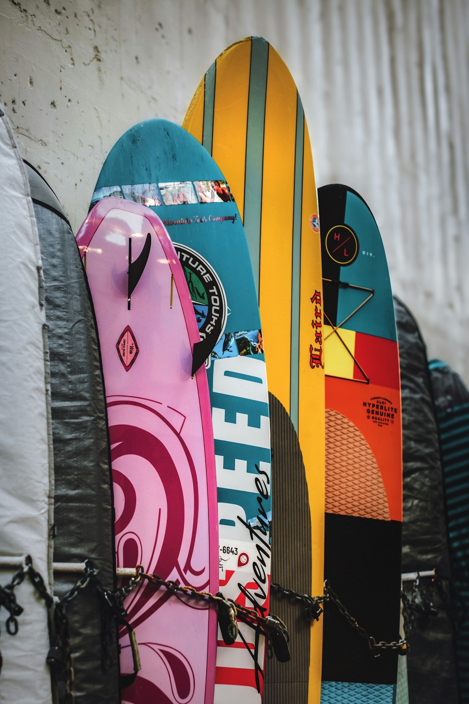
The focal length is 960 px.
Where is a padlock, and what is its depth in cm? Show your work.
Position in the image: (226, 621)
Endpoints: (220, 593), (231, 645)
Size in pixels = √((231 − 220)² + (645 − 593)²) = 53 px
Actual size ≈ 12.0 cm
Distance from the camera = focal length × actual size / size in pixels = 960 × 12.0 / 53 = 217.4 cm
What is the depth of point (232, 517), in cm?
228.5
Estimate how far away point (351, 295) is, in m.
2.856
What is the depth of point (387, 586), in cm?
262.2
